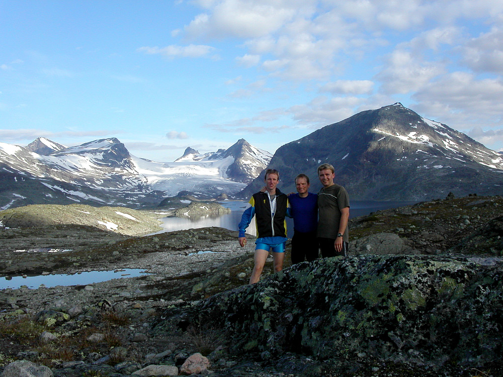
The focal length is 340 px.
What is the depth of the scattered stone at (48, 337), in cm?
689.5
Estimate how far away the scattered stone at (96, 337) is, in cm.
680.5
